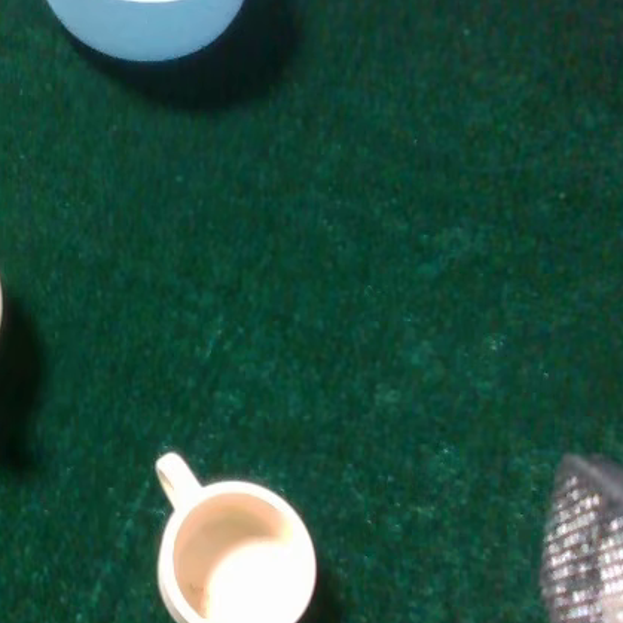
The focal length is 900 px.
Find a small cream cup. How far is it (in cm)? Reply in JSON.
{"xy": [237, 567], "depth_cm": 36.1}
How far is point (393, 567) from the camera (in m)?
0.37
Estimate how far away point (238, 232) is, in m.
0.43
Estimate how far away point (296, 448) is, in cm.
38.5
